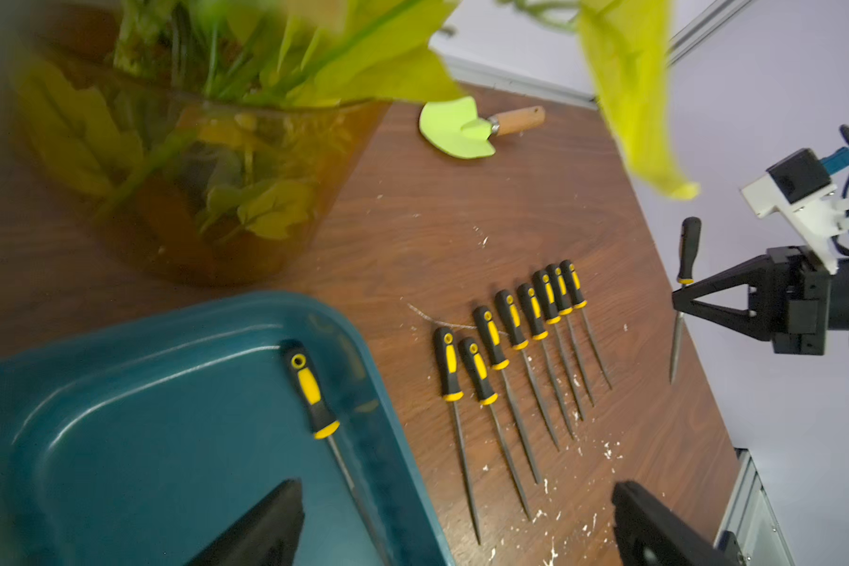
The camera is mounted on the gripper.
- What translation, sideways and vertical only, points the jaws at the green trowel at column 465, row 130 (centimeters)?
- Needs 1.6 cm to the right and 9.1 cm up to point at the green trowel at column 465, row 130.
- The dark teal storage box at column 147, row 430 is on the left or the right of the end effector?
- Left, as far as I can tell.
- How far does the hand have to reach forward to get level with the green trowel at column 465, row 130 (centimeters)?
- That'd be 37.2 cm.
